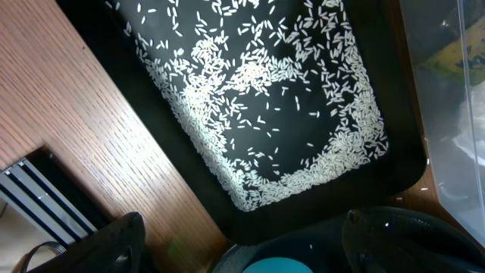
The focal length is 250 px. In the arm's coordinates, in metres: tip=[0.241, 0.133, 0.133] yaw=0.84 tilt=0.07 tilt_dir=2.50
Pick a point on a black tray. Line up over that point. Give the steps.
Black tray: pixel (384, 177)
Going straight down, the gripper lands at: (245, 116)
Gap right in the image ≈ 0.129 m
Gap up in the image ≈ -0.052 m
Image right, in the arm's axes = (cos(yaw), sin(yaw)) = (cos(0.84), sin(0.84)) = (0.667, 0.745)
Image up, in the arm's axes = (-sin(yaw), cos(yaw)) = (-0.745, 0.667)
Move = gap right × image right + gap up × image up = 0.129 × (0.667, 0.745) + (-0.052) × (-0.745, 0.667) = (0.125, 0.061) m
Goal = tip + move = (0.241, 0.133) + (0.125, 0.061) = (0.366, 0.194) m
Length of the move = √(0.125² + 0.061²) = 0.139 m
Lined up already (within 0.02 m)? 0.139 ≥ 0.02, so no
